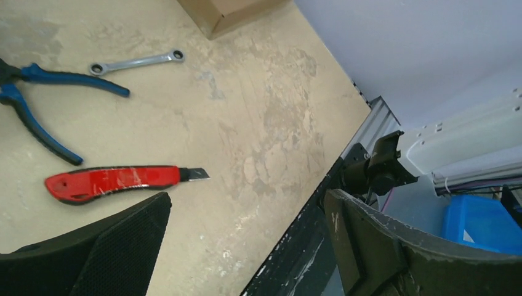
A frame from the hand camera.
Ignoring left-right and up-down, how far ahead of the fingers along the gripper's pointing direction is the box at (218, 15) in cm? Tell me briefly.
Close to 36.2 centimetres.
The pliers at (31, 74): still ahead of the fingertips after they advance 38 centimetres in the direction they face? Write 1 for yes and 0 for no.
0
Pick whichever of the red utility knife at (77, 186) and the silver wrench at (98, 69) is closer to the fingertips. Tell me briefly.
closer: the red utility knife
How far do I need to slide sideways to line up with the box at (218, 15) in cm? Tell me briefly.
6.6 centimetres left or so.
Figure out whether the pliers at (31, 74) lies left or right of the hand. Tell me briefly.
Left, no doubt.
